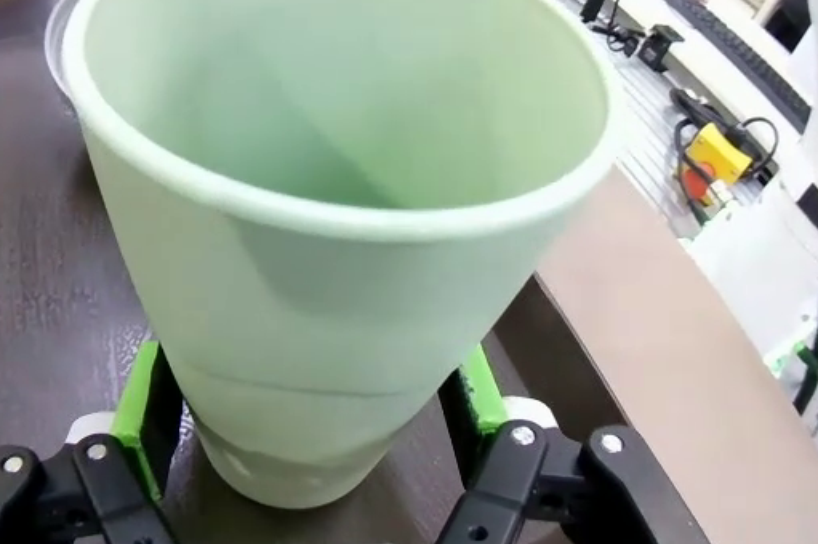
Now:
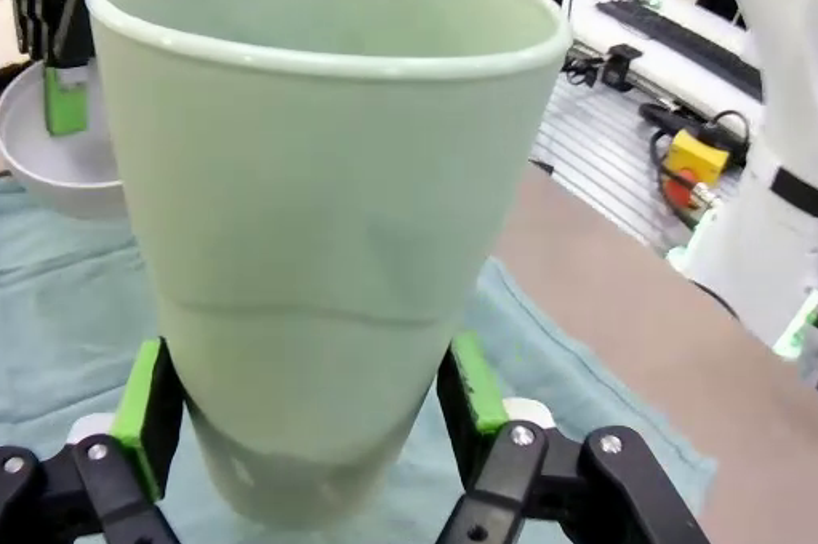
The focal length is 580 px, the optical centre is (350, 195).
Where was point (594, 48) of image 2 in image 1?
[638, 22]
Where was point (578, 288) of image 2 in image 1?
[596, 248]
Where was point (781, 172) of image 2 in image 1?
[813, 189]
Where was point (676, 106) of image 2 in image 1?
[707, 100]
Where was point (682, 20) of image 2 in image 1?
[728, 21]
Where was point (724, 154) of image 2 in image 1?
[747, 159]
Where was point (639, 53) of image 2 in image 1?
[680, 38]
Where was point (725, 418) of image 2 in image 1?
[717, 422]
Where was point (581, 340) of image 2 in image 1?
[591, 302]
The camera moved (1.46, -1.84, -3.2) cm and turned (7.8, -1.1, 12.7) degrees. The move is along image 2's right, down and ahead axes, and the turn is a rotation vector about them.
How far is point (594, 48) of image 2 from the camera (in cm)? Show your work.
Same point in image 1: (638, 22)
Lens distortion: too large to triangulate
Depth by eye ≈ 95.7 cm
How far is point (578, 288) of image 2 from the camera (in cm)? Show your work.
Same point in image 1: (596, 248)
Lens distortion: too large to triangulate
Depth by eye ≈ 34.5 cm
